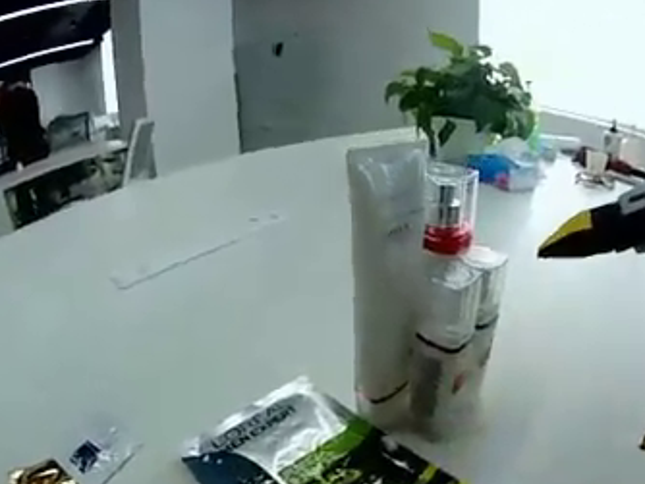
In camera coordinates, pixel (29, 299) has a depth of 474 mm.
Between the red collar at (447, 226) and the tall white tube at (387, 270), the one lying at greater depth is the red collar.
The depth gap between pixel (186, 294) and the farther pixel (78, 35) is 3851 mm.
